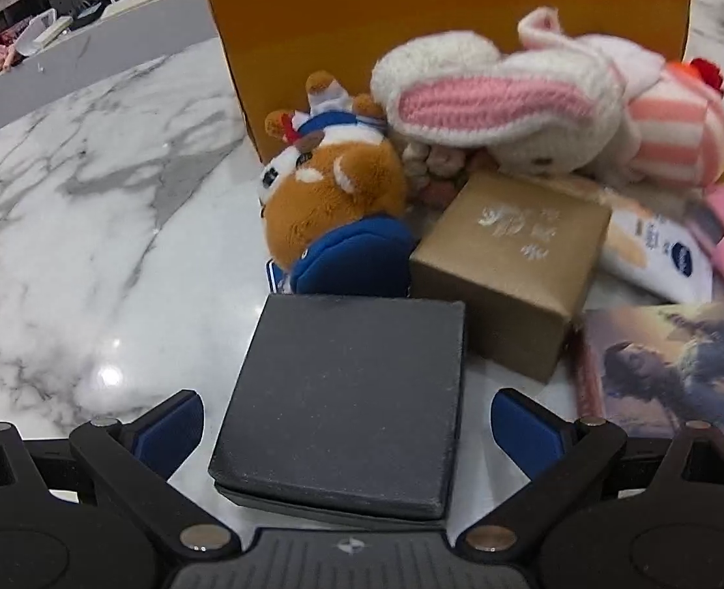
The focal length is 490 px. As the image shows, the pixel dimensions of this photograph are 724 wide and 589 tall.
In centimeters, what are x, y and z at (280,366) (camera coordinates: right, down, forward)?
(-2.4, 2.1, 14.0)

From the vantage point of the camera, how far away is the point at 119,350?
0.191 m

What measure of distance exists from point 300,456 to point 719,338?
13.8cm

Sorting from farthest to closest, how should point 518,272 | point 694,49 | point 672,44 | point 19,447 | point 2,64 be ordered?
point 2,64 > point 694,49 > point 672,44 > point 518,272 > point 19,447

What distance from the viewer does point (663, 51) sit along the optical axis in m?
0.230

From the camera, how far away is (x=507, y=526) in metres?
0.065

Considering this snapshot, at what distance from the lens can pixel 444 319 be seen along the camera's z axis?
0.141 m

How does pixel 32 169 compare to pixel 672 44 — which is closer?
pixel 672 44

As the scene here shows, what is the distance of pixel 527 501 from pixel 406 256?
0.102 m

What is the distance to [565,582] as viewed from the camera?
49 mm

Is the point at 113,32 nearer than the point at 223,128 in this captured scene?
No

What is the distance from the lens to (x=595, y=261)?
14.9cm

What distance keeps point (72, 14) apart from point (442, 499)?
1.676m

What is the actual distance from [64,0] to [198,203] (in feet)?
4.883

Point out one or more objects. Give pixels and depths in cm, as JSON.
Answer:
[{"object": "striped ball", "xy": [680, 138], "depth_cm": 15.7}, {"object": "brown box", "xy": [511, 269], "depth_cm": 14.2}, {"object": "marble table", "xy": [74, 249], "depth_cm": 24.4}, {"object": "blue pouch", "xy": [354, 262], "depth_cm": 15.8}, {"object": "tall orange box", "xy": [446, 8], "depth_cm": 20.6}, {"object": "dark grey box", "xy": [345, 399], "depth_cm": 13.1}]

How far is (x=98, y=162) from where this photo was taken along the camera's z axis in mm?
310

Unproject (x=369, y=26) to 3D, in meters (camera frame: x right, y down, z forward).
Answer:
(0.004, -0.128, 0.208)

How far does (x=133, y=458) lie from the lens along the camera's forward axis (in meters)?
0.079
